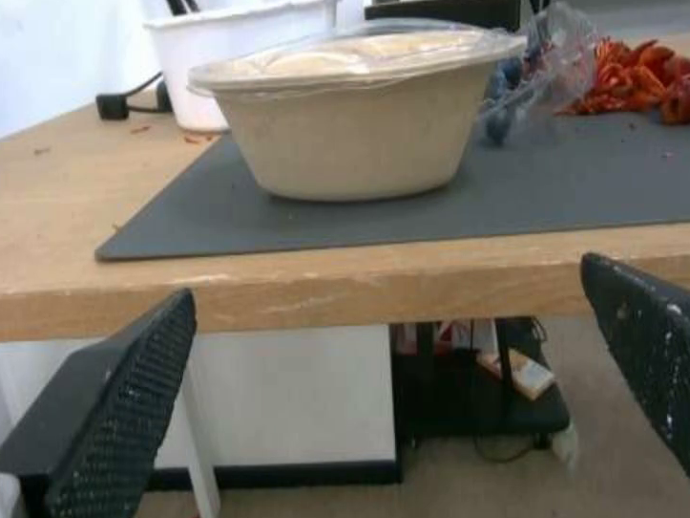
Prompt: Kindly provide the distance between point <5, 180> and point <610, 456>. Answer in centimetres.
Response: 126.8 cm

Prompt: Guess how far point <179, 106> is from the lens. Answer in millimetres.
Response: 508 mm

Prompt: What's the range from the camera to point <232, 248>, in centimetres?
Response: 25.8 cm

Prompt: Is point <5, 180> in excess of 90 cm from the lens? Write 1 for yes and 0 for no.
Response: 0

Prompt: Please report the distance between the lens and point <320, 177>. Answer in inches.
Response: 11.0 in

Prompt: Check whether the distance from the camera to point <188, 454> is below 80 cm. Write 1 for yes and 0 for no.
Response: 0

